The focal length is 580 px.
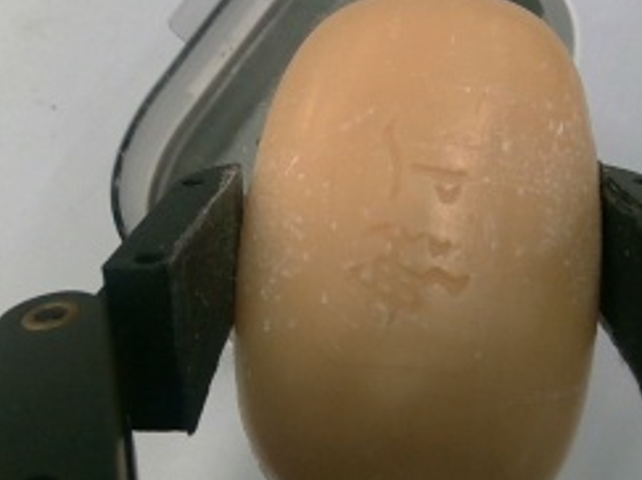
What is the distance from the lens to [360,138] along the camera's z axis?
8.5 centimetres

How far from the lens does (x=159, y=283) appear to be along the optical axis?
7.5cm

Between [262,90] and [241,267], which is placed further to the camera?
[262,90]

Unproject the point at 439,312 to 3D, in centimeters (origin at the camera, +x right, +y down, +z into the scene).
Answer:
(1.7, 1.0, 7.9)

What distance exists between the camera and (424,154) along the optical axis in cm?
8.2

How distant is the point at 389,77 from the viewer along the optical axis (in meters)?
0.087

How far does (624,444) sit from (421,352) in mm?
140

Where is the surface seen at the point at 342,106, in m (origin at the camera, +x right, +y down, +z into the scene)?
(0.003, -0.021, 0.088)

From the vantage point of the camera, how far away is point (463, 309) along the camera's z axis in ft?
0.258

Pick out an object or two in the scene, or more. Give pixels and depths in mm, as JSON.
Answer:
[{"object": "orange-tan soap bar", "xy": [416, 259], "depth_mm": 80}, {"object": "grey soap dish", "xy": [212, 101], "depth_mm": 159}]

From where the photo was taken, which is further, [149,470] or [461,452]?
[149,470]

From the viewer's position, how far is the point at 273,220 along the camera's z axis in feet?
0.295

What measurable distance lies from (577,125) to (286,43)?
95mm

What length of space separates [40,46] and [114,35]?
27 mm

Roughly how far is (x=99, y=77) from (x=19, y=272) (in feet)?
0.240

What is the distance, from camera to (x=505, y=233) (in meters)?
0.080

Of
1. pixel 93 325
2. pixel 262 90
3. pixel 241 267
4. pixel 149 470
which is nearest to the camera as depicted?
pixel 93 325

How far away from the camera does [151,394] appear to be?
8.1 centimetres
